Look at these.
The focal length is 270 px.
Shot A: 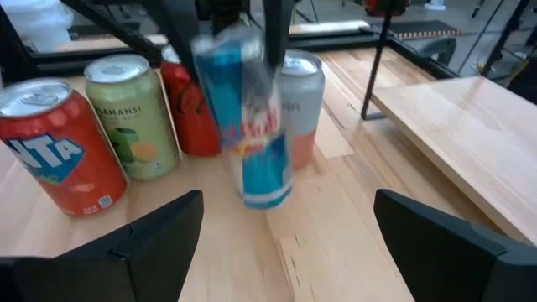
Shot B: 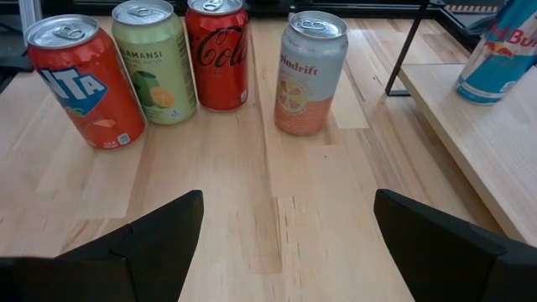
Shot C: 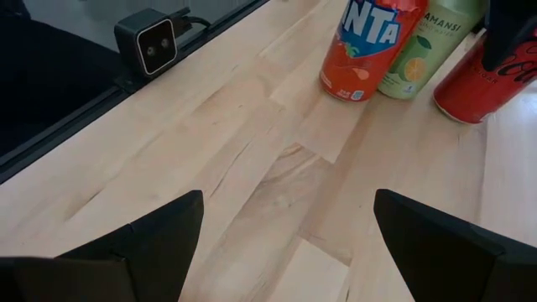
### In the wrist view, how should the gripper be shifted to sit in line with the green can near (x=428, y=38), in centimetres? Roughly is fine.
right: 14, then up: 7

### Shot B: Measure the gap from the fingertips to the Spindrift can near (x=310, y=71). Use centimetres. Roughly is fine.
18

